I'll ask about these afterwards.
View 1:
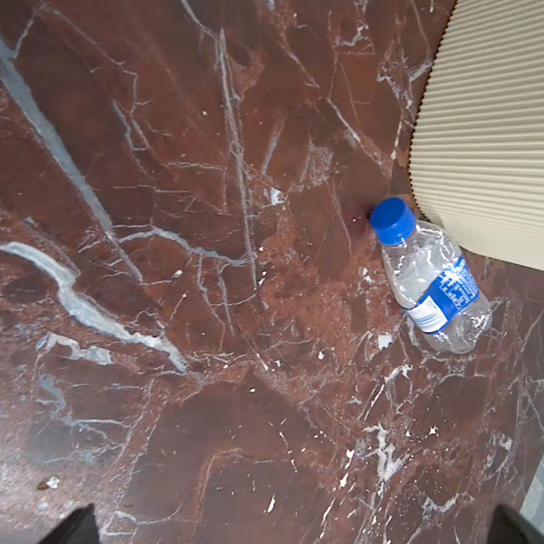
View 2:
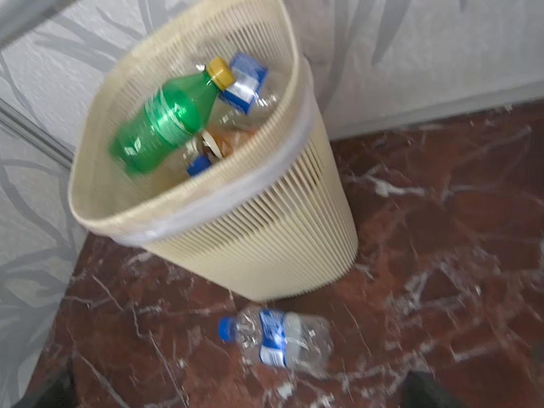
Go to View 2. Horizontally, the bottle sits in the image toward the left.
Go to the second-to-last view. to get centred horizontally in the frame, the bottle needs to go left.
